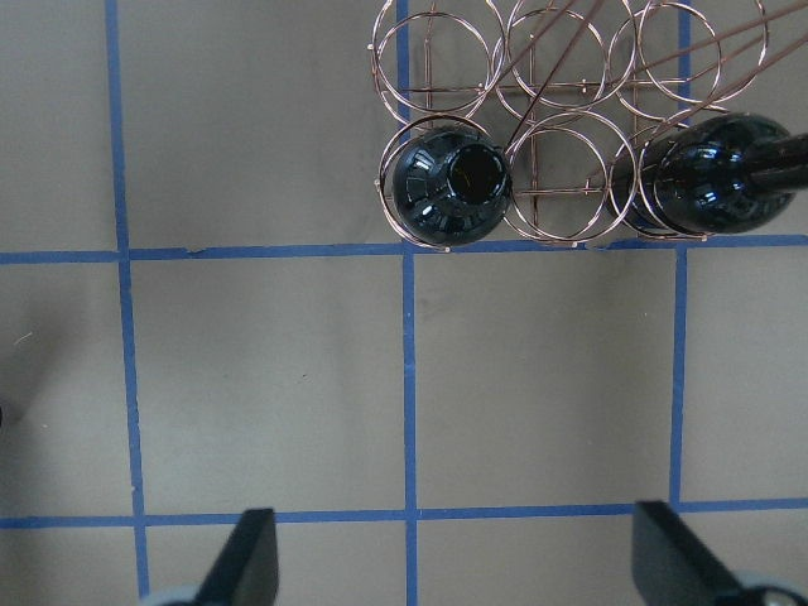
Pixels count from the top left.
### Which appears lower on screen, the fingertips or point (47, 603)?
Point (47, 603).

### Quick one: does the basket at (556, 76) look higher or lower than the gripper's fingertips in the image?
Higher.

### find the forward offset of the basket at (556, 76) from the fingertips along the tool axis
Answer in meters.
Roughly 0.353 m.

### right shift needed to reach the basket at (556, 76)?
yes

